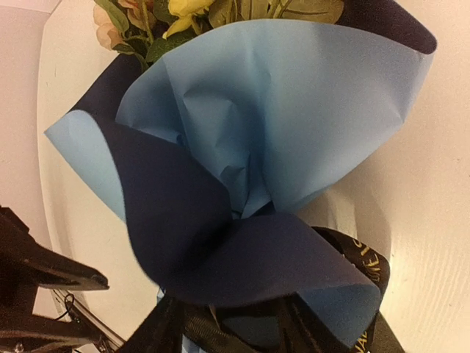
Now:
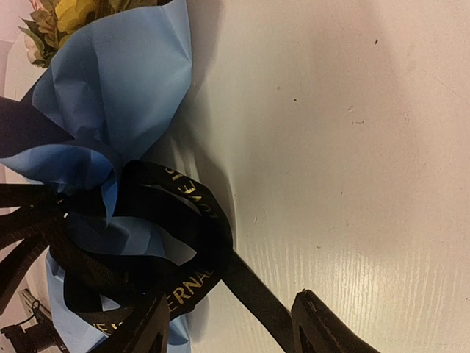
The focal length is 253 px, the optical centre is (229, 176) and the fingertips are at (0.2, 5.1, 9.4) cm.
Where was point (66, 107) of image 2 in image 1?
[204, 134]
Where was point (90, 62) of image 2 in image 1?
[250, 78]
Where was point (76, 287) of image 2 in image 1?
out of view
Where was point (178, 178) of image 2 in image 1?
[366, 252]
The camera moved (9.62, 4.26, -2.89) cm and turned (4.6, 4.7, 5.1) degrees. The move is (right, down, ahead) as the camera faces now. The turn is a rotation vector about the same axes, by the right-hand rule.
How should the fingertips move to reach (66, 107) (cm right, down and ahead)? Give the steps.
Same point in image 1: (204, 134)
Lens distortion: too large to triangulate
Estimated depth ≈ 15.6 cm
Right of the camera ≈ -12.1 cm
Down from the camera ≈ -5.2 cm
Offset = (right, down, depth) - fingertips = (-12.1, -5.2, 15.6) - (0.2, 5.1, 9.4) = (-12.3, -10.3, 6.2) cm
Would closing now pinch that exact spot? no
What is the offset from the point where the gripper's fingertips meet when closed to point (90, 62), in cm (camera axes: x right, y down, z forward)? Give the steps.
Same point in image 1: (250, 78)
Lens distortion: too large to triangulate
Estimated depth ≈ 15.1 cm
Right of the camera ≈ -10.0 cm
Down from the camera ≈ -8.2 cm
Offset = (right, down, depth) - fingertips = (-10.0, -8.2, 15.1) - (0.2, 5.1, 9.4) = (-10.2, -13.3, 5.7) cm
Would closing now pinch that exact spot? no
